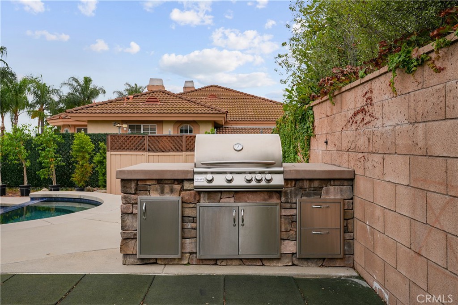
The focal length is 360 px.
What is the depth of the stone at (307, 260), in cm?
340.0
